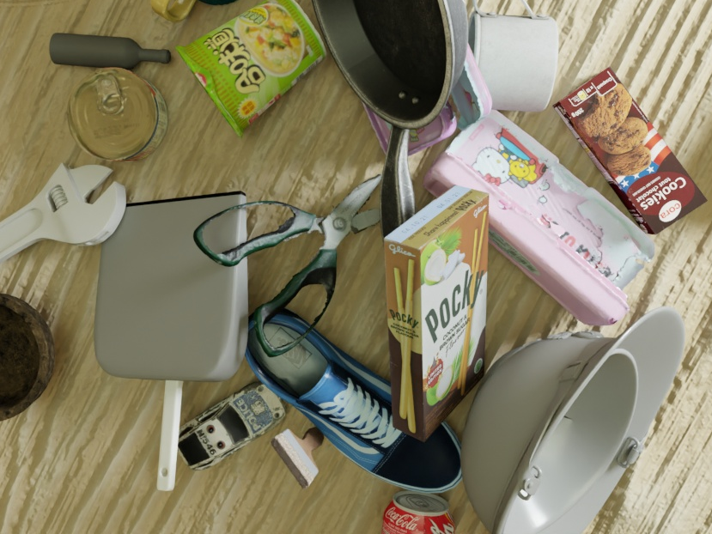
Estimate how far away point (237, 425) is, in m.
0.721
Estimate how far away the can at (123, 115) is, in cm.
74.3
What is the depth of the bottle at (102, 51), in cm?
74.8
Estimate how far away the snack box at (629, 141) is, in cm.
68.8
